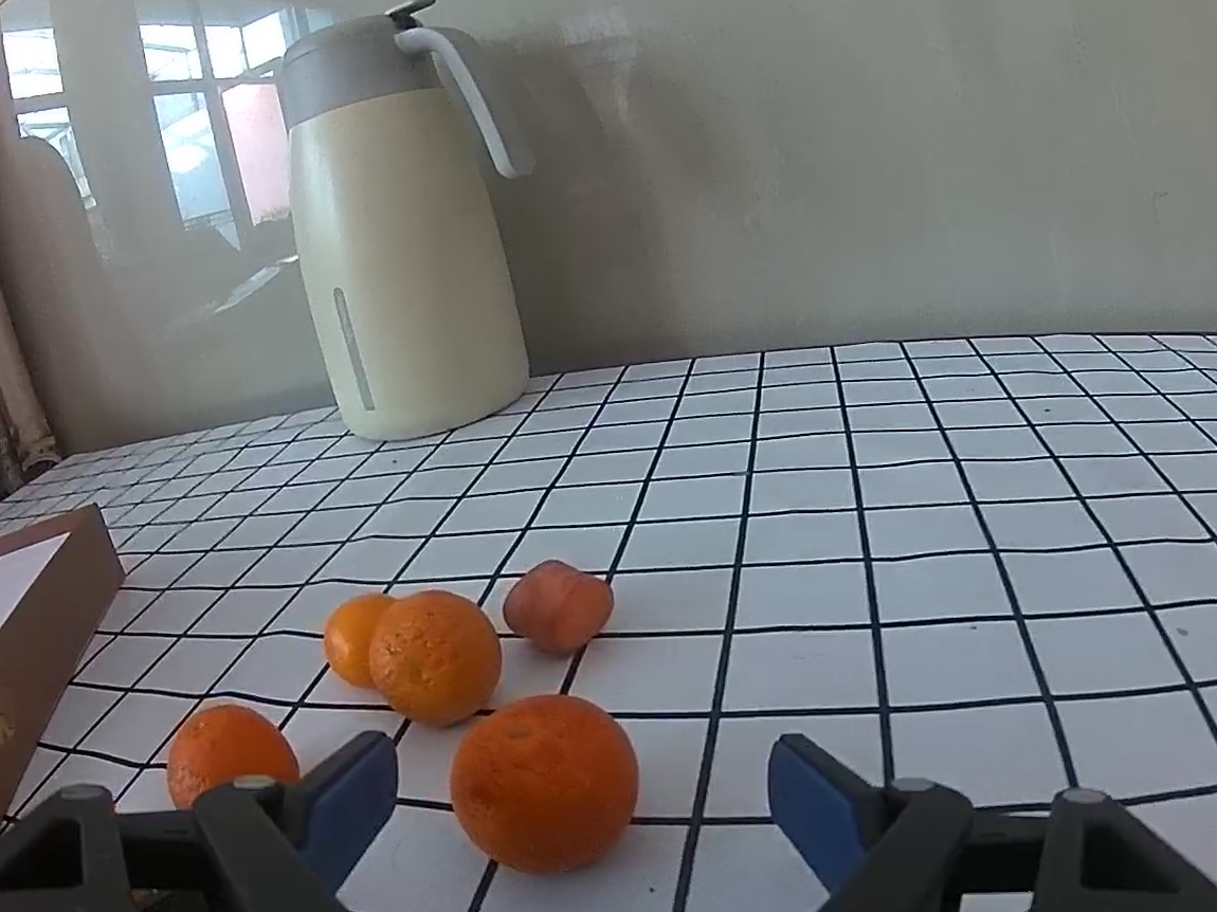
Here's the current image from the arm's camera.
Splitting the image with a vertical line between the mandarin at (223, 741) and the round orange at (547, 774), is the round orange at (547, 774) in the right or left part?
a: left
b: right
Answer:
b
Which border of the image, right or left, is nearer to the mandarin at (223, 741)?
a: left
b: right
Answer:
a
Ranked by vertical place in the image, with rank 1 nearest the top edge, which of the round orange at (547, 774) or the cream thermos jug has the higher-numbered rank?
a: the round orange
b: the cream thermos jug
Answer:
a
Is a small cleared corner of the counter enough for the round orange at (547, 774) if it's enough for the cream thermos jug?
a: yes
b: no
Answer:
a
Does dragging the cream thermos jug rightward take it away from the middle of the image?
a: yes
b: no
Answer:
b
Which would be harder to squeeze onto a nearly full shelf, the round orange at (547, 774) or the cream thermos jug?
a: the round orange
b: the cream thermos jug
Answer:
b
